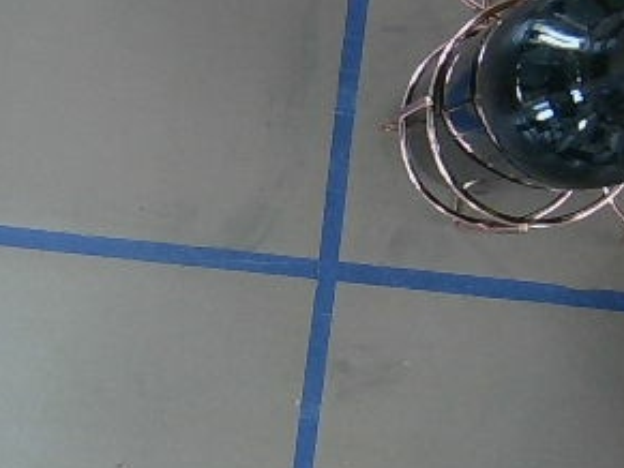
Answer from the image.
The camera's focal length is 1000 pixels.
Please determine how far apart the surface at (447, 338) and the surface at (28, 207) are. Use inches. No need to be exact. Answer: 9
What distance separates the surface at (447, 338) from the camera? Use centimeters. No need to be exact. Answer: 51
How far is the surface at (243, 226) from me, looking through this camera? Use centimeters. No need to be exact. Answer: 50
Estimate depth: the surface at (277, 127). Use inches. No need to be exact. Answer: 20
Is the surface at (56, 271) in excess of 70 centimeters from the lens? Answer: No
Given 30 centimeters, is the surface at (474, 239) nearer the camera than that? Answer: No
